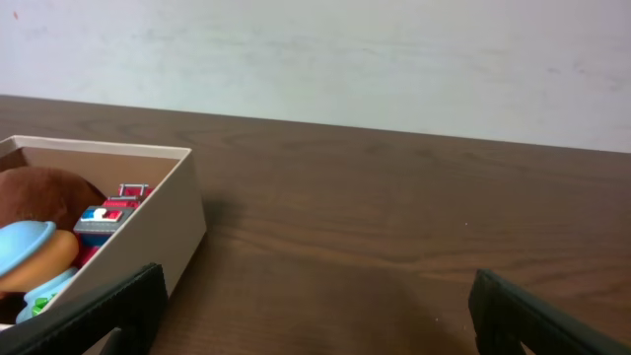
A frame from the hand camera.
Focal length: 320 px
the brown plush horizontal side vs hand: left
